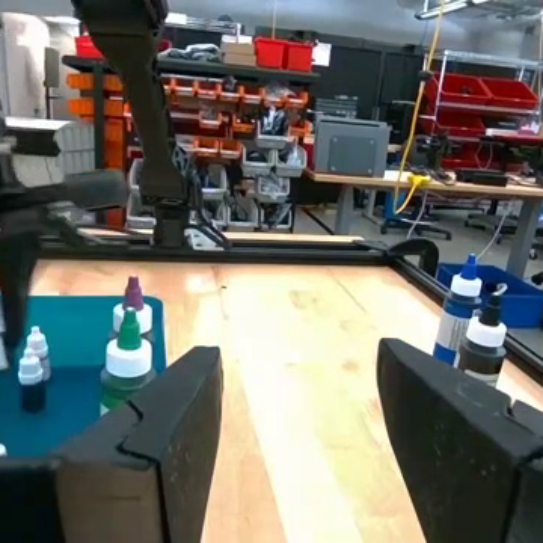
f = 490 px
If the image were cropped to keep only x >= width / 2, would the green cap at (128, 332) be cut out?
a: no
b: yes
b
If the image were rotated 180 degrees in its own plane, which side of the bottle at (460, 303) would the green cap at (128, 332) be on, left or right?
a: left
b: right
b
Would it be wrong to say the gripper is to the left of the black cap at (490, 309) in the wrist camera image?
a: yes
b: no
b
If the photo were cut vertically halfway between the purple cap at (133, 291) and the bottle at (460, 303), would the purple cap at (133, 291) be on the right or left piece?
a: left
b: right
a
